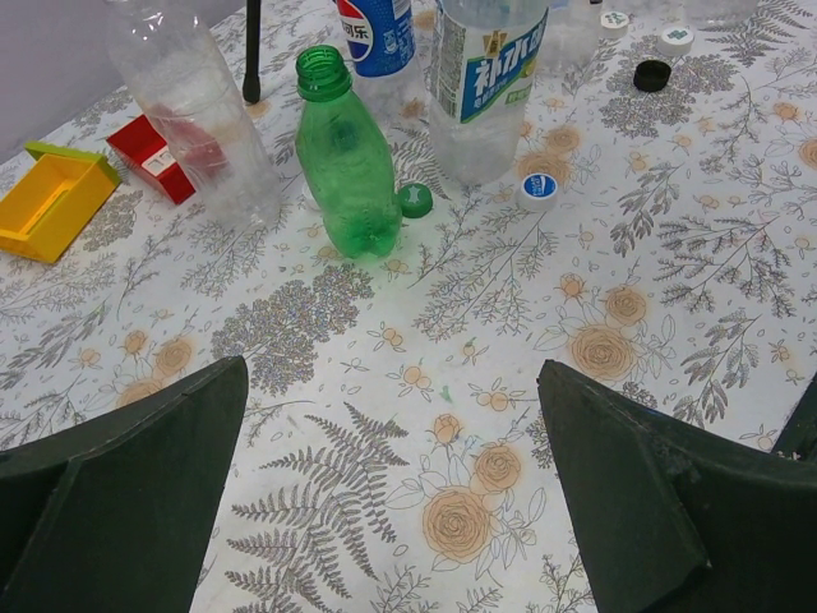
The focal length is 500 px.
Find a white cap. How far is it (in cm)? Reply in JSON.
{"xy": [677, 38], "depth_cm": 47.1}
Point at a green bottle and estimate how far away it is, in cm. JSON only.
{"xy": [341, 147], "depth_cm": 30.3}
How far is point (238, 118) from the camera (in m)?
0.35
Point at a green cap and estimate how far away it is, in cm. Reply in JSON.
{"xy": [415, 201], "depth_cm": 40.9}
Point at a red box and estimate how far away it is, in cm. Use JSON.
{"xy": [137, 143], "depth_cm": 49.6}
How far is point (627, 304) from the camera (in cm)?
35.0
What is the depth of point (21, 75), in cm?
51.5
